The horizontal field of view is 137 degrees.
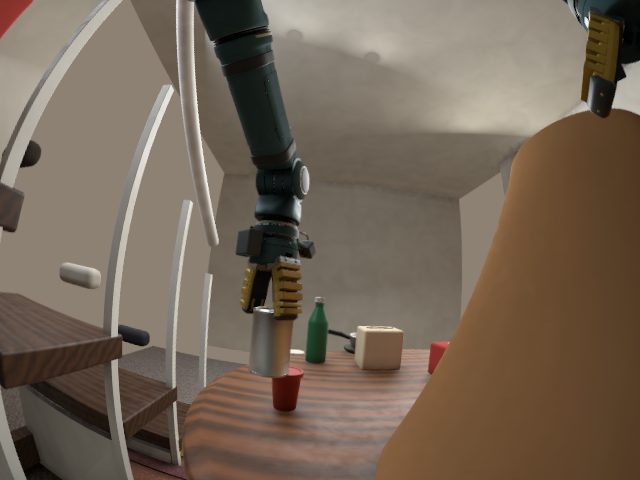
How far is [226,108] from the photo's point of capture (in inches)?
101.23

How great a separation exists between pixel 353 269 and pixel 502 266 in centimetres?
393.6

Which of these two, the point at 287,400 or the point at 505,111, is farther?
the point at 505,111

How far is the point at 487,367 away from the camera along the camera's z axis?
0.16 meters

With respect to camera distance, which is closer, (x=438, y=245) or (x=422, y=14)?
(x=422, y=14)

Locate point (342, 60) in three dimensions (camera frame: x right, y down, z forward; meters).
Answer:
(0.187, -1.493, 1.873)

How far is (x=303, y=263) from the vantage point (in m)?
4.08

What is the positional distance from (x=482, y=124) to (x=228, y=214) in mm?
3814

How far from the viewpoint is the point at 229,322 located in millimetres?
3815

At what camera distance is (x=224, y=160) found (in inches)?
150.10

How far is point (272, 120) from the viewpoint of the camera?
311 millimetres

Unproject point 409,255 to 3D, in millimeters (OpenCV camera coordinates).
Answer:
(1467, 254, 4213)

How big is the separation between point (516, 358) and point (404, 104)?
2709 mm

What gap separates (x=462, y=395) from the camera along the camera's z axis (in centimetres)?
17.2

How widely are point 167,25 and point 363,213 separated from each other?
12.177 ft

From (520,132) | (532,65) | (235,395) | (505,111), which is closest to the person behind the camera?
(235,395)

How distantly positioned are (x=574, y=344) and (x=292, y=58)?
2.42m

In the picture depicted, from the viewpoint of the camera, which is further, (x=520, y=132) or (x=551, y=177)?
(x=520, y=132)

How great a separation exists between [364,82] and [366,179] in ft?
7.04

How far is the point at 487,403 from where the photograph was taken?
14.1 cm

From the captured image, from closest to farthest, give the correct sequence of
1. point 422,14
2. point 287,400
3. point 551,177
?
1. point 551,177
2. point 287,400
3. point 422,14

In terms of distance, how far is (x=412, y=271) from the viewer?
13.659 feet

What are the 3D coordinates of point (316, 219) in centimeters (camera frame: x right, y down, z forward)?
(-5.5, -32.5, 422.6)
